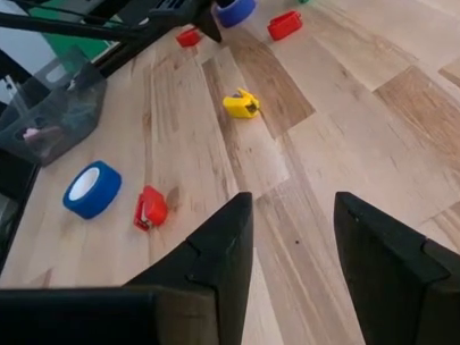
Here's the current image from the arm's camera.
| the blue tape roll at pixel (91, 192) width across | 60 millimetres |
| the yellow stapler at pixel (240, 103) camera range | 352 millimetres |
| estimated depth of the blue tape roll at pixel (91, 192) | 386 millimetres |
